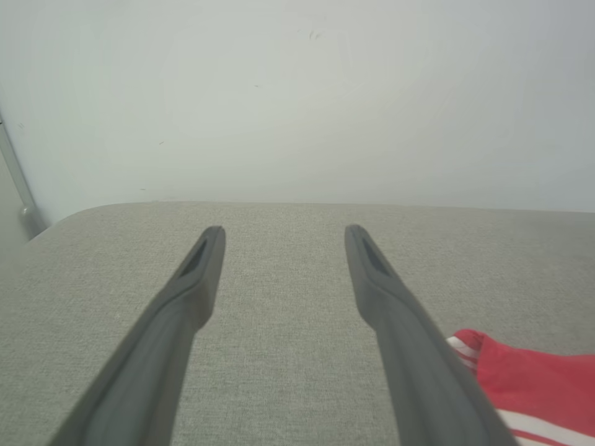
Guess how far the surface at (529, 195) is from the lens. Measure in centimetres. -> approx. 70.6 centimetres
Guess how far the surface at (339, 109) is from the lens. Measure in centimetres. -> approx. 60.8 centimetres
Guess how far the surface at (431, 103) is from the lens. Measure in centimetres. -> approx. 60.4 centimetres
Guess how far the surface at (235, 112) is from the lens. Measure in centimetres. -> approx. 61.2 centimetres
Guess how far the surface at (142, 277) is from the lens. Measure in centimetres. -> approx. 31.5 centimetres
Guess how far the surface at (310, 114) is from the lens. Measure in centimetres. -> approx. 61.3 centimetres
